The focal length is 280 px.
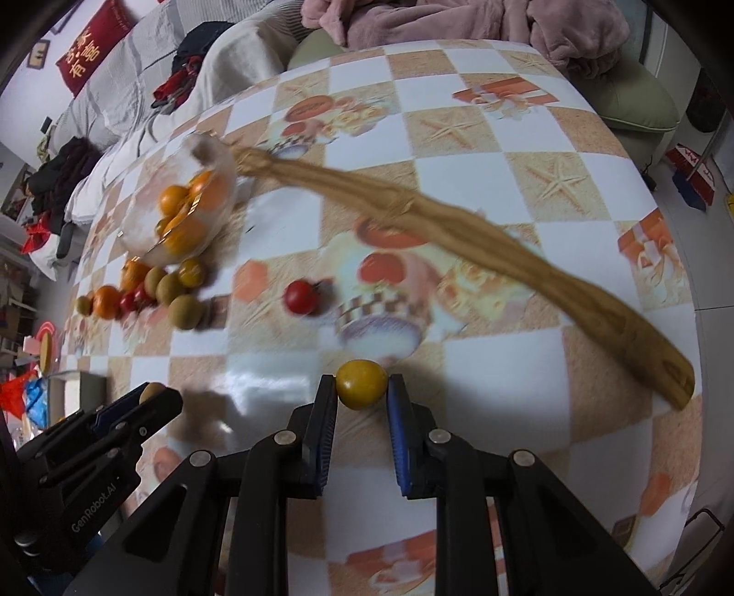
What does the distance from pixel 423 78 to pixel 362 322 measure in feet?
0.801

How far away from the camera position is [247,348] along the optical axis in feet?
0.544

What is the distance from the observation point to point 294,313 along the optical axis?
0.505 ft

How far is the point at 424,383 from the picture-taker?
0.134 metres

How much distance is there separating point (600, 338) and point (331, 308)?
15.0 centimetres

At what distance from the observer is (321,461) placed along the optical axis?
0.068m

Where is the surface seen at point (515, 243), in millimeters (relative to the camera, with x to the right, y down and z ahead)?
(83, -37, 131)

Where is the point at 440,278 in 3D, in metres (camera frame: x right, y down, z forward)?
(0.043, -0.018, 0.147)

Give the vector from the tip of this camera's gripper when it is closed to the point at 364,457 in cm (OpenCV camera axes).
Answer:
(0.1, 3.7, 0.1)

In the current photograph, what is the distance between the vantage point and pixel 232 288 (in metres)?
0.183

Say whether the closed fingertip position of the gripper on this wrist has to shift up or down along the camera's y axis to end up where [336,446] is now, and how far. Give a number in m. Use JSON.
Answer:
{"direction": "down", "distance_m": 0.034}

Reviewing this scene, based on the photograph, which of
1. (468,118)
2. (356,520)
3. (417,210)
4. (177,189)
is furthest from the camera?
(177,189)

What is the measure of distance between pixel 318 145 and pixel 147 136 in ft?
3.097

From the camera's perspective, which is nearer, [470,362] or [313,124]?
[470,362]

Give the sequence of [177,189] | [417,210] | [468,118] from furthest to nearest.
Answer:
[177,189]
[468,118]
[417,210]

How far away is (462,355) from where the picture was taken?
0.133 metres

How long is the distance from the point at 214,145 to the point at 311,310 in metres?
0.179

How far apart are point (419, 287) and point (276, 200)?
128 mm

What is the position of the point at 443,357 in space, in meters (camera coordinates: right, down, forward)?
(0.041, 0.022, 0.135)

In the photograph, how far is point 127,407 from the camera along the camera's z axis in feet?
0.425

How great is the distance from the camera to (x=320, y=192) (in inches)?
7.04

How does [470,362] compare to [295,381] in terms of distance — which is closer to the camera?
[470,362]

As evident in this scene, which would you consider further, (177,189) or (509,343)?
(177,189)

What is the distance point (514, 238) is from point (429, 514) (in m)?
0.157

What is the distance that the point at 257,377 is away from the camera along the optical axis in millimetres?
159

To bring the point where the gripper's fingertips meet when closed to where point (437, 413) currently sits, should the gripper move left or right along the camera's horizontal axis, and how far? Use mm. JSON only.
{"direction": "right", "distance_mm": 37}

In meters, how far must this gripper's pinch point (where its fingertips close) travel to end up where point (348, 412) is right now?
0.020
